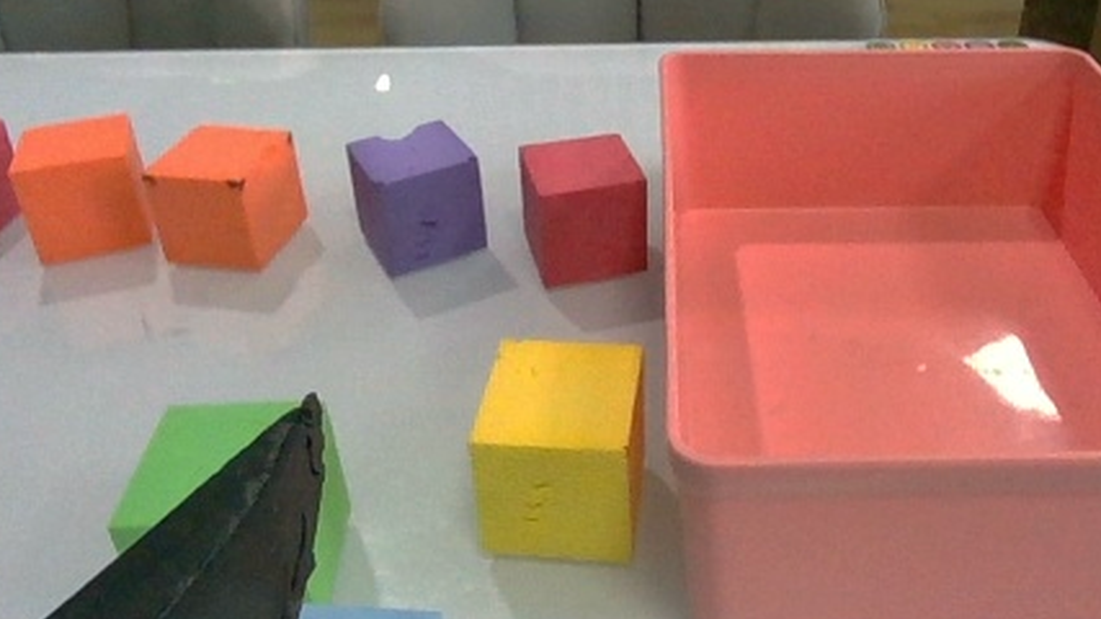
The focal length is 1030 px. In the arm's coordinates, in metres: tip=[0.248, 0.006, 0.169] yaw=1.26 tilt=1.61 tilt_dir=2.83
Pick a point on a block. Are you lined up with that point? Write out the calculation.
Block: at (560, 411)
Spot straight below the gripper: below the image
Offset right in the image ≈ -0.039 m
Offset up in the image ≈ 0.230 m
Image right, in the arm's axes = (cos(yaw), sin(yaw)) = (cos(1.26), sin(1.26)) = (0.306, 0.952)
Image up, in the arm's axes = (-sin(yaw), cos(yaw)) = (-0.952, 0.306)
Move = offset right · image right + offset up · image up = -0.039 · (0.306, 0.952) + 0.230 · (-0.952, 0.306) = (-0.231, 0.033) m
New position = tip + move = (0.248, 0.006) + (-0.231, 0.033) = (0.017, 0.039) m
Length of the move = √((-0.231)² + 0.033²) = 0.233 m
Lined up (within 0.02 m)? 0.233 ≥ 0.02, so no
